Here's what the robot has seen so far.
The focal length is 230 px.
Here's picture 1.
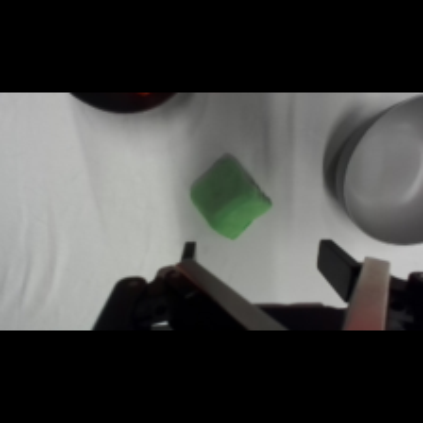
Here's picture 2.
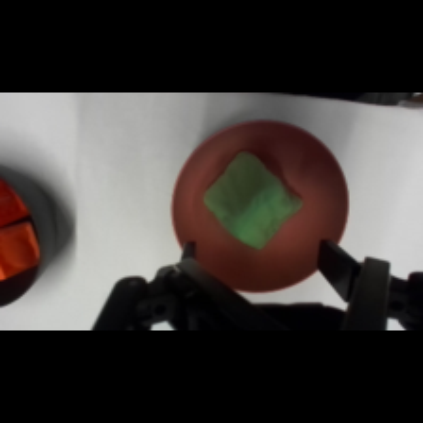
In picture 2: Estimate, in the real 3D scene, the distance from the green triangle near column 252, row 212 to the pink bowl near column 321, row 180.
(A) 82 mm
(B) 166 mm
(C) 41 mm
(A) 82 mm

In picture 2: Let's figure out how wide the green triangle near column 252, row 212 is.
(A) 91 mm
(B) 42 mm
(A) 91 mm

